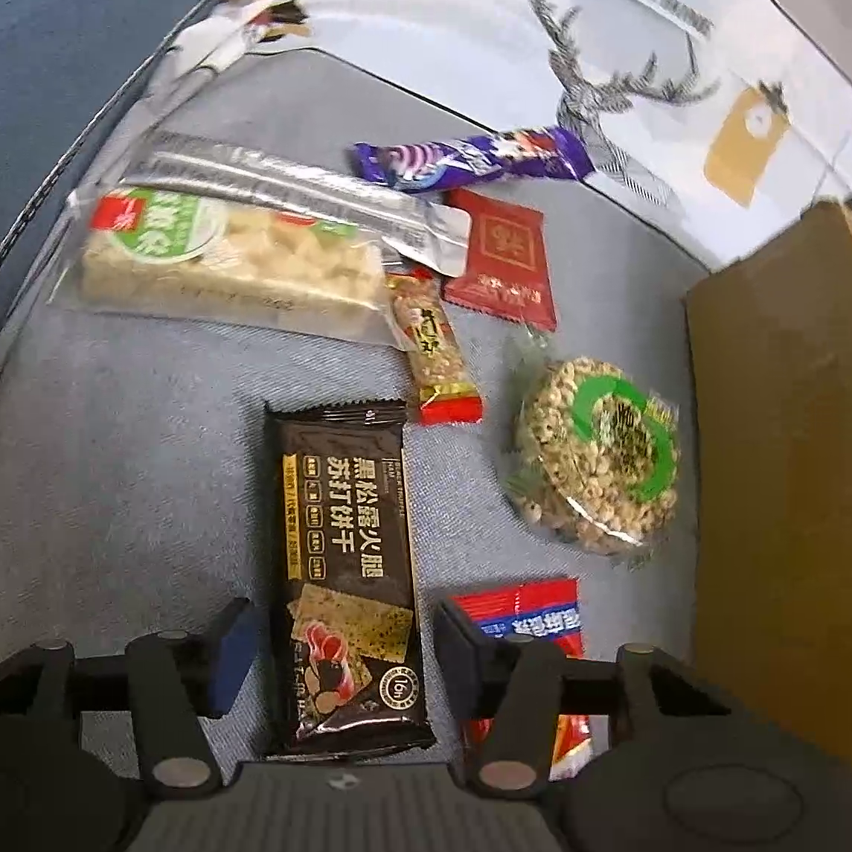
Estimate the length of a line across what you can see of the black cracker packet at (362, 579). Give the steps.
True size ≈ 4.0 cm
Endpoints: (280, 586), (412, 575)
Size in the image = √((412 - 280)² + (586 - 575)²) = 132 px
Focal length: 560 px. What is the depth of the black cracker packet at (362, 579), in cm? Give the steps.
Depth = focal length × true size / size in the image = 560 × 4.0 / 132 = 17.0 cm
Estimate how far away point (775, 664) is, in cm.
17.1
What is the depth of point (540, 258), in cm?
24.1
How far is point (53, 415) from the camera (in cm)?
16.2
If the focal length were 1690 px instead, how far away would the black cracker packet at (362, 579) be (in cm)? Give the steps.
Depth = focal length × true size / size in the image = 1690 × 4.0 / 132 = 51.2 cm
